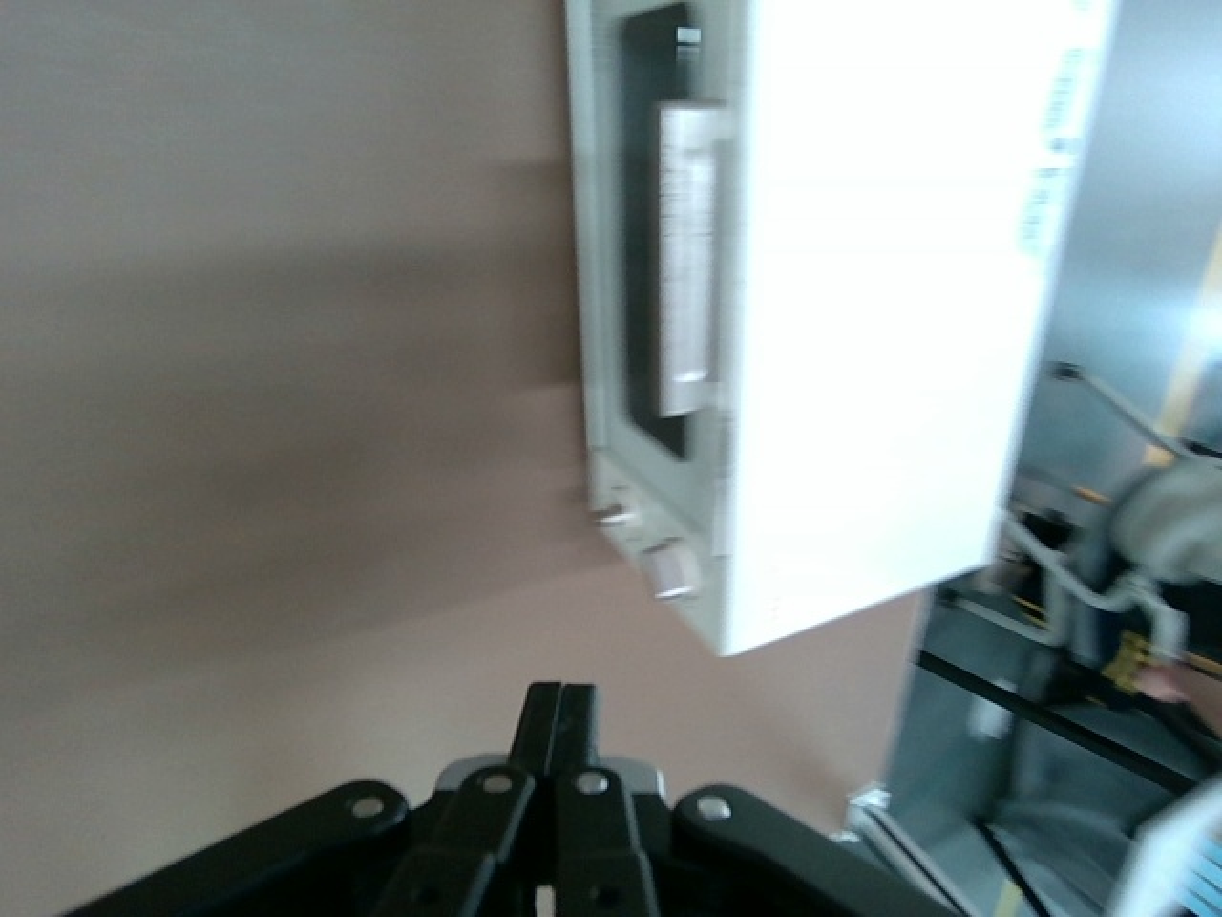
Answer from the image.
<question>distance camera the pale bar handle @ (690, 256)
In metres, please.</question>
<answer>0.31 m.</answer>
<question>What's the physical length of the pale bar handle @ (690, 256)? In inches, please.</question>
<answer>5 in.</answer>
